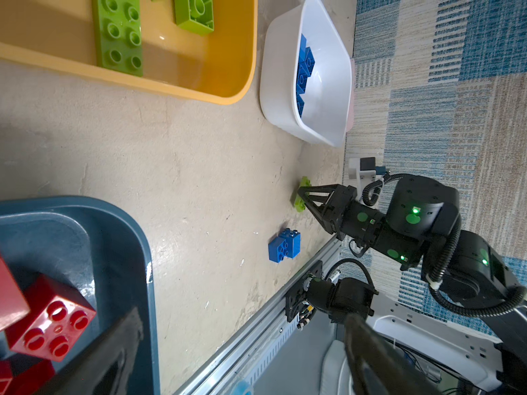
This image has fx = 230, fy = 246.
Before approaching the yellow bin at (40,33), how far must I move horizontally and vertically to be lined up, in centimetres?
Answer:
13.0 cm to the left, 11.1 cm up
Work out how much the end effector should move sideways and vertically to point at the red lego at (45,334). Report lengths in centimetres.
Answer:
12.1 cm to the left, 4.3 cm down
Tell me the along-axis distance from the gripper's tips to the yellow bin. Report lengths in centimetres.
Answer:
11.1 cm
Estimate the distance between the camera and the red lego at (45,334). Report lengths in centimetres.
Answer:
13.8 cm
